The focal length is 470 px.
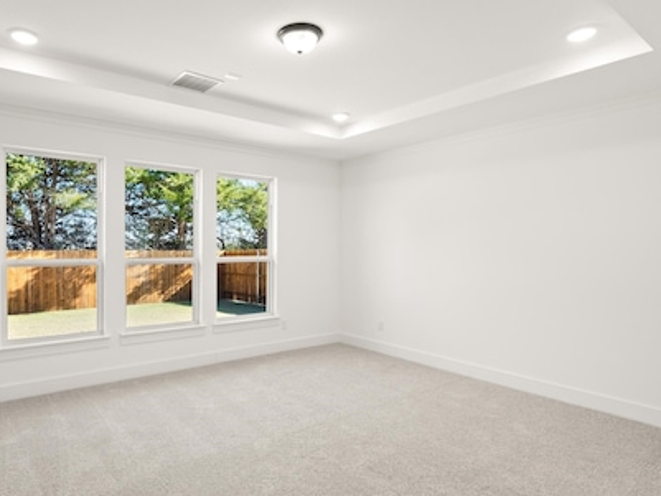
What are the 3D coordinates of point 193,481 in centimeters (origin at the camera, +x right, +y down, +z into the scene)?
(-77, 130, 253)

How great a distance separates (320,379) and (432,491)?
207 cm

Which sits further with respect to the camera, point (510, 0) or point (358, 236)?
point (358, 236)

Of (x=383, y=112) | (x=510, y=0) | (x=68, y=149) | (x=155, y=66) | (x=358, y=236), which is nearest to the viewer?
(x=510, y=0)

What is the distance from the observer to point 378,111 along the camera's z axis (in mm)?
4616

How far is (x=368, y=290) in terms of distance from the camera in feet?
19.6

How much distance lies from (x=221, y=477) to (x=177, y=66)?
2.76 m

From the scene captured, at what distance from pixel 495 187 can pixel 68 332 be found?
430cm

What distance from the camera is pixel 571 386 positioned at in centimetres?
429

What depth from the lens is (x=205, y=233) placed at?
4986 mm

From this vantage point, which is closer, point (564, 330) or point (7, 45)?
point (7, 45)

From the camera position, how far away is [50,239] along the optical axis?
12.9 feet

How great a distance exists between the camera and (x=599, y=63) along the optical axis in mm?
3279

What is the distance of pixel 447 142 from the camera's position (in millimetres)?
5147

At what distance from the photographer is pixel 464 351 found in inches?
198

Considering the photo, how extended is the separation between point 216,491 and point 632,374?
10.9 ft

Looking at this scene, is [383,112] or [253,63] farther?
[383,112]

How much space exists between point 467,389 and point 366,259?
6.76 ft

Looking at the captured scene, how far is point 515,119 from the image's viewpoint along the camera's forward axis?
4.50m

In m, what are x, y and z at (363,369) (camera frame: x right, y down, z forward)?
(0.31, 1.27, 4.98)

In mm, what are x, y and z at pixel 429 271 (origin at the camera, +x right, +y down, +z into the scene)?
(1048, 251, 5346)

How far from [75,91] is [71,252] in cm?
152

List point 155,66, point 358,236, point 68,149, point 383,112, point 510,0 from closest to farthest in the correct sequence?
point 510,0
point 155,66
point 68,149
point 383,112
point 358,236
